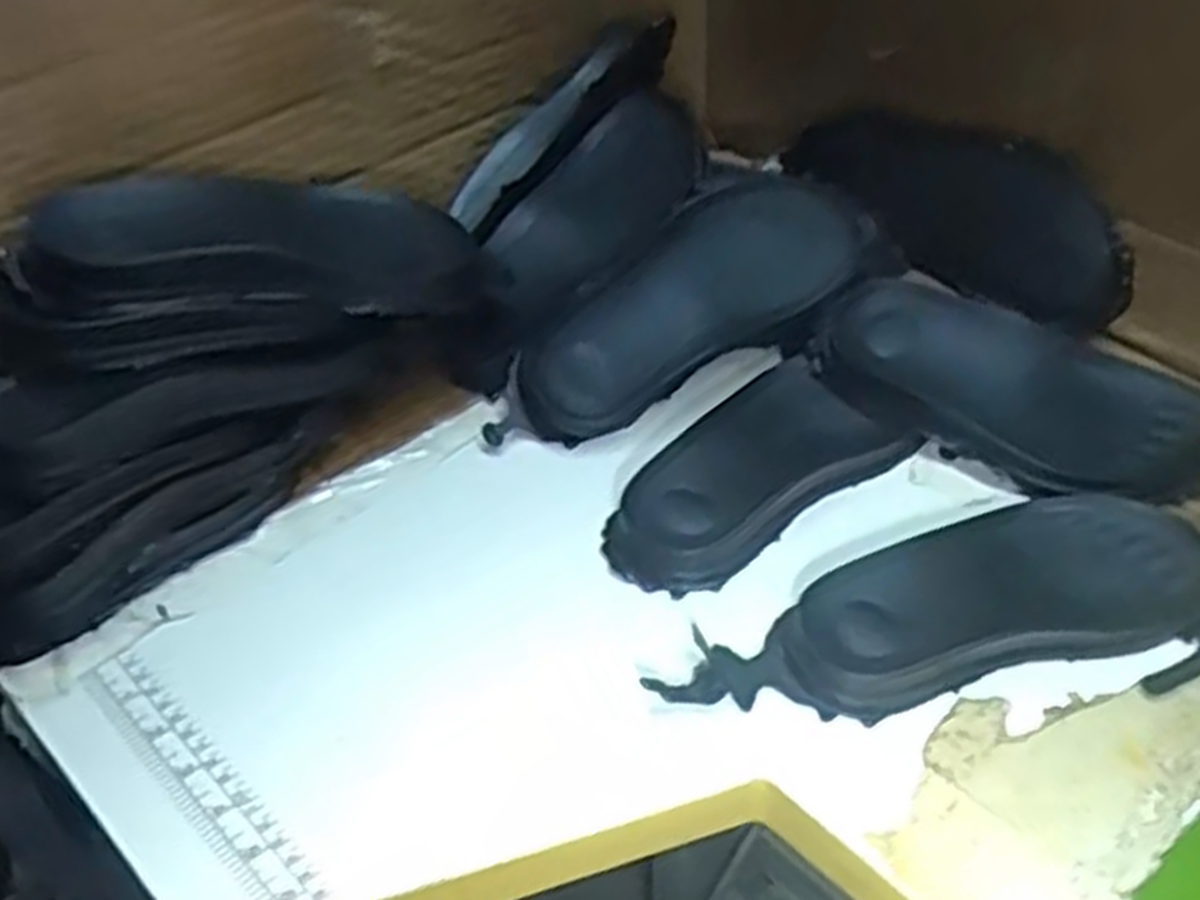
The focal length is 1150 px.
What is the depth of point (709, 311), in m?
0.610
